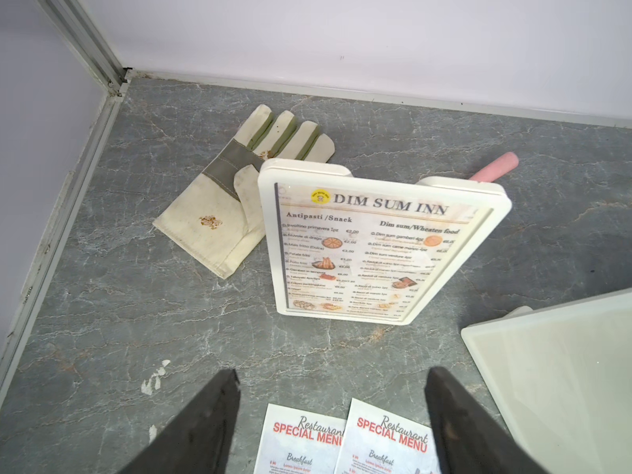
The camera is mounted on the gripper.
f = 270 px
> Estimate the true distance between the surface at 527,235 and the white DIM SUM INN menu at 371,254. Answer in cm.
about 32 cm
> Estimate the true distance between the surface at 156,159 and the surface at 627,424. Answer in cm.
about 60 cm
> Estimate the true distance between the surface at 32,296 and the surface at 534,159. Answer in cm.
about 76 cm
> Estimate the true distance between the surface at 303,330 and the surface at 425,430. Answer in cm.
about 18 cm
> Say whether the surface at 425,430 sits closer to the lens than the white DIM SUM INN menu at 371,254 does. Yes or no?
no
> Could you figure out which of the surface at 534,159 and the surface at 32,296 is farther away?
the surface at 534,159
> Depth reading at the surface at 627,424? Answer in cm.
about 22 cm
> How much distance separates the camera from the surface at 303,330? Answer in cm.
about 34 cm
